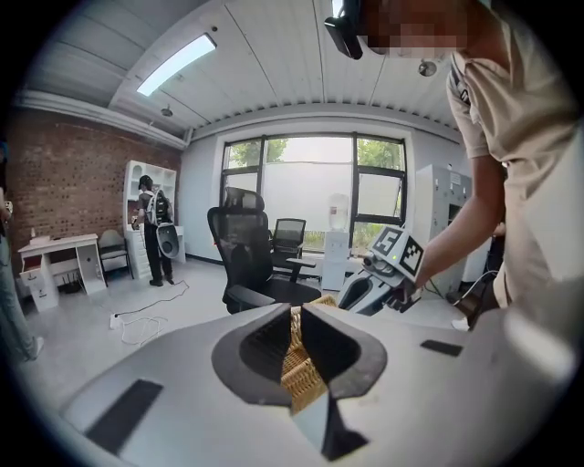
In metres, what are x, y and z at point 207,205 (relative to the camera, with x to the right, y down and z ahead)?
(-1.706, -0.569, 2.435)

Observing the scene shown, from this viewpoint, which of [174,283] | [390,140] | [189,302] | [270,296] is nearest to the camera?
[270,296]

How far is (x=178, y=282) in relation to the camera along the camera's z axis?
1.644 m

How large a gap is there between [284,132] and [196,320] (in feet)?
10.077

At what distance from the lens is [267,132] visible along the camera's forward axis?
221.5 centimetres

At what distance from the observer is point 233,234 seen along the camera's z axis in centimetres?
83.4

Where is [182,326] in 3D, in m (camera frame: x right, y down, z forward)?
(-1.030, 0.856, 0.928)

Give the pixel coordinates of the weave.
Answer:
(297,366)

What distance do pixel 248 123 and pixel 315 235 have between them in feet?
7.817

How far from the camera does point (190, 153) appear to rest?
2.393 m

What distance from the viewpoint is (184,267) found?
2180mm

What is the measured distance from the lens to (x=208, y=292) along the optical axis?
5.157 ft

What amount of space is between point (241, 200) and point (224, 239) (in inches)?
12.12

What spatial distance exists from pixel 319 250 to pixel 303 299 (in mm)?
1625

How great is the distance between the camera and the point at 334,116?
5.816 feet

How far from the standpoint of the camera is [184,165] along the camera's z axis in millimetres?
2454

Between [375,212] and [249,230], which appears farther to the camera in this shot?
[375,212]
